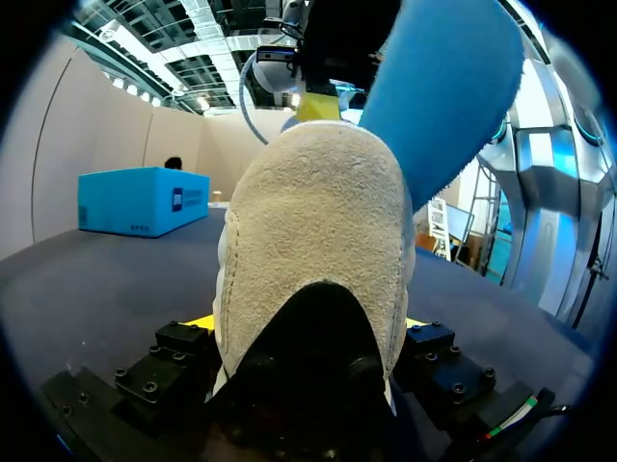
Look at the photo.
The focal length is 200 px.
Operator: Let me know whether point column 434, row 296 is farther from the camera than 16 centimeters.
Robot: Yes
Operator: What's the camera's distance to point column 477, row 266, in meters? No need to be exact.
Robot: About 2.06 meters from the camera.
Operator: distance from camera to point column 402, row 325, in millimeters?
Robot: It's 62 millimeters away.
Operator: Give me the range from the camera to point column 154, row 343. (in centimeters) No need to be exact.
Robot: I'd estimate 10 centimeters.
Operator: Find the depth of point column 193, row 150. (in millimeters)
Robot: 2262 millimeters, roughly.
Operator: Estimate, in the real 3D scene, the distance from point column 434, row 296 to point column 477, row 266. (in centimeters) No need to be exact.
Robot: 288 centimeters
